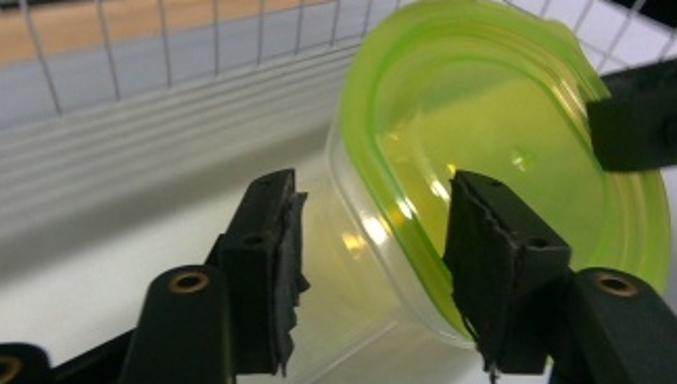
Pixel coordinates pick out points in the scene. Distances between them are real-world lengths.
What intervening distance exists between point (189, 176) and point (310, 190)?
50 millimetres

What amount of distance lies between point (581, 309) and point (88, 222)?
160 mm

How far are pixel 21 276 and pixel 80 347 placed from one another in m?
0.03

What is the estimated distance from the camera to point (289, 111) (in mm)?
227

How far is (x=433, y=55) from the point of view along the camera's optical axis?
0.468 feet

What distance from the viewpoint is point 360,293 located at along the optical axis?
0.16m

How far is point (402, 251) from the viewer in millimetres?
101

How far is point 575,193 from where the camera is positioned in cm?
14.4

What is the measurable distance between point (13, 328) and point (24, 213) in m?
0.05

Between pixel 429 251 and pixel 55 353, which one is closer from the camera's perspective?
pixel 429 251

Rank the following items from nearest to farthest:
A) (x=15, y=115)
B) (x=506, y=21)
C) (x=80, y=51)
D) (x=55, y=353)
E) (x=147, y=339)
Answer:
(x=147, y=339)
(x=55, y=353)
(x=506, y=21)
(x=15, y=115)
(x=80, y=51)

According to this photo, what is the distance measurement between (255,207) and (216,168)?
0.359 feet

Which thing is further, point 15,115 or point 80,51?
point 80,51

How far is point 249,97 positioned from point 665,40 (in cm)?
38.4

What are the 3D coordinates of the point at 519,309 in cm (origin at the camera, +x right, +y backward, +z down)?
(3.0, -7.6, 2.0)

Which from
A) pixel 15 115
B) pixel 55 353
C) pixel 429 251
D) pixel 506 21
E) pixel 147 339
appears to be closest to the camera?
pixel 147 339

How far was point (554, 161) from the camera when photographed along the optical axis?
5.79 inches

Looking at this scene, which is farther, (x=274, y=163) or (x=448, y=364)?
(x=274, y=163)

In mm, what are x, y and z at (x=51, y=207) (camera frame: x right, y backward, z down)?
(-106, -165, 6)

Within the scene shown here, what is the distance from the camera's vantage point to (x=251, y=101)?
0.23 meters

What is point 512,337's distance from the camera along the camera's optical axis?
3.07 inches

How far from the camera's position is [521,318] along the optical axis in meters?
0.08

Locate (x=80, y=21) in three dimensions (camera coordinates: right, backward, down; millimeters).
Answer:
(-174, -301, -115)
